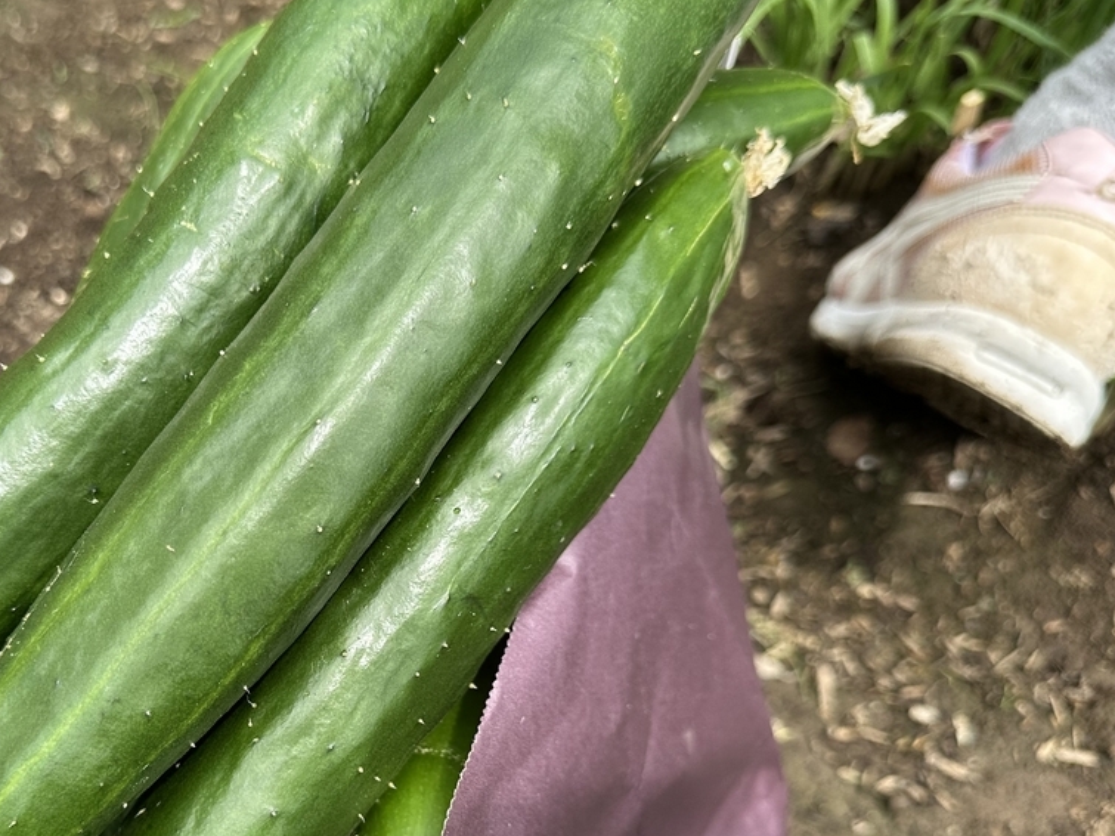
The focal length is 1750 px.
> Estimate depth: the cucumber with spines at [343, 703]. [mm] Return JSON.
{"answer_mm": 359}
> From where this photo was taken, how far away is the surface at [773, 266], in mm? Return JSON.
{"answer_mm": 636}
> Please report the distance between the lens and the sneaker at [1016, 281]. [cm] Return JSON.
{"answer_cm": 52.8}
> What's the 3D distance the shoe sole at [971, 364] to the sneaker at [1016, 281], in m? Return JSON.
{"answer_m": 0.028}
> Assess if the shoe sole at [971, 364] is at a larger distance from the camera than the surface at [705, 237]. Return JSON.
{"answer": true}
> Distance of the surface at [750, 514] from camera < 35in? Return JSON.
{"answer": true}
